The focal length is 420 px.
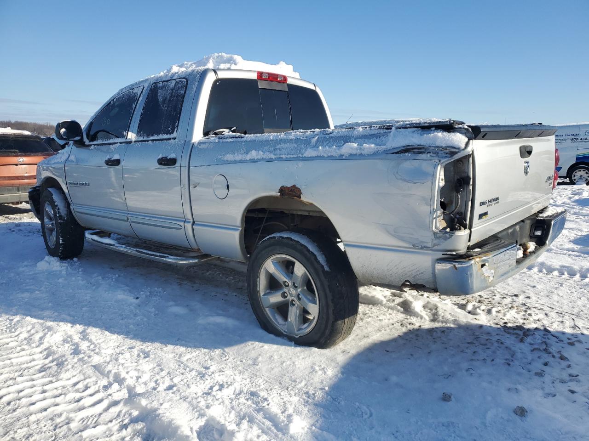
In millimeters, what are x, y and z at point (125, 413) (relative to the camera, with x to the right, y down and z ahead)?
(-918, 1051, 2301)

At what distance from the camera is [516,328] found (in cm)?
327

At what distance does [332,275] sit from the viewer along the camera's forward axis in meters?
2.78

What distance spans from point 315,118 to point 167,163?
74.9 inches

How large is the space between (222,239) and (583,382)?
2.61 m

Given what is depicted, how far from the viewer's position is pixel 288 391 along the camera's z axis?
2.51 meters

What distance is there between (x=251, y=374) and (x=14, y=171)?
8403 mm

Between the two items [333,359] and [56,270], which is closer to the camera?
[333,359]

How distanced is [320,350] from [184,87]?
2612mm

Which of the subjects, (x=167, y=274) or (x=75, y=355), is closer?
(x=75, y=355)

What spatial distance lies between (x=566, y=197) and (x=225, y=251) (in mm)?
9094

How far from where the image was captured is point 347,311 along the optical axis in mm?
2812

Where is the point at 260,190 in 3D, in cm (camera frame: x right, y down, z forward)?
(-25, -22, 307)

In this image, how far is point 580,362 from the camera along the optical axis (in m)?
2.77

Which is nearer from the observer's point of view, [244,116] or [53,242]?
[244,116]

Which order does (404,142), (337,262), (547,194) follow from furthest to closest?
(547,194), (337,262), (404,142)

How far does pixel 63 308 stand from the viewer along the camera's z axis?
3754mm

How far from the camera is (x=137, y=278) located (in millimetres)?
4602

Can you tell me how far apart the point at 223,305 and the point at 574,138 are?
14280 millimetres

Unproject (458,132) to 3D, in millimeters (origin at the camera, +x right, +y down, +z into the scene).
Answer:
(897, -482, 2311)

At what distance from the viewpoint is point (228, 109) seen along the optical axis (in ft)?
12.7

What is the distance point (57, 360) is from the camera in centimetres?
285

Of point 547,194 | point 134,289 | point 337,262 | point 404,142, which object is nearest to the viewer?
point 404,142
